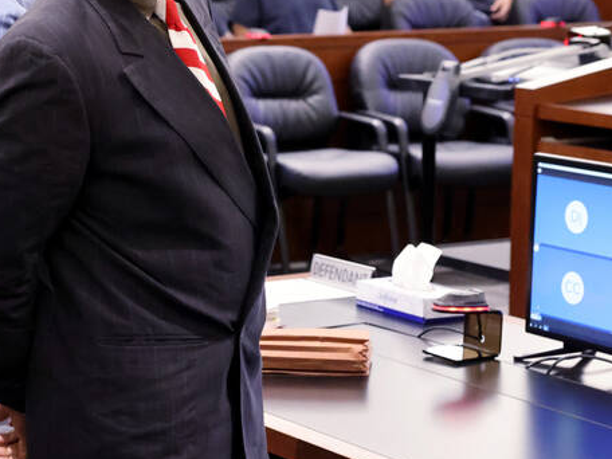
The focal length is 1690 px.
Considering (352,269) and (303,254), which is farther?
(303,254)

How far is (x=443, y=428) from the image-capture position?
2439 mm

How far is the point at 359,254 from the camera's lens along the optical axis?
280 inches

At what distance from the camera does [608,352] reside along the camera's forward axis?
107 inches

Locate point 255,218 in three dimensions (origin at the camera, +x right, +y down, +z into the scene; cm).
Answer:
(-6, -1, 213)

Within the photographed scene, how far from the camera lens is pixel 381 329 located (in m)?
3.03

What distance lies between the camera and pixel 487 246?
4883 millimetres

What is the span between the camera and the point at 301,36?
22.9ft

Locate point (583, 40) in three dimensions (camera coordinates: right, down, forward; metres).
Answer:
(0.77, -0.53, 4.89)

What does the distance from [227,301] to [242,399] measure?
128 millimetres

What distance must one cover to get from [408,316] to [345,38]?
13.5 ft

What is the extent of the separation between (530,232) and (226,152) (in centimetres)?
95

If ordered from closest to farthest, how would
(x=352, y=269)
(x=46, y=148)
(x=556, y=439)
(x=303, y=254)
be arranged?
(x=46, y=148) < (x=556, y=439) < (x=352, y=269) < (x=303, y=254)

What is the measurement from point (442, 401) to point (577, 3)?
7318 mm

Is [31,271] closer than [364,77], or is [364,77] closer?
[31,271]

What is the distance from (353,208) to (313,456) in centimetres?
468

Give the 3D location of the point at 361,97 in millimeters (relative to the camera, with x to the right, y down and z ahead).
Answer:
(226, -543, 7029)

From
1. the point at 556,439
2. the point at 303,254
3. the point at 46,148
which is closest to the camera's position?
the point at 46,148

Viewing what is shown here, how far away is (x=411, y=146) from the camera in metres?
7.15

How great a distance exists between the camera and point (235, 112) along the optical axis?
2.18m

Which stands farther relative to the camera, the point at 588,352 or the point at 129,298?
the point at 588,352

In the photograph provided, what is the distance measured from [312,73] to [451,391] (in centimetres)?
427

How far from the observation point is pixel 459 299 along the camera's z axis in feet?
9.99
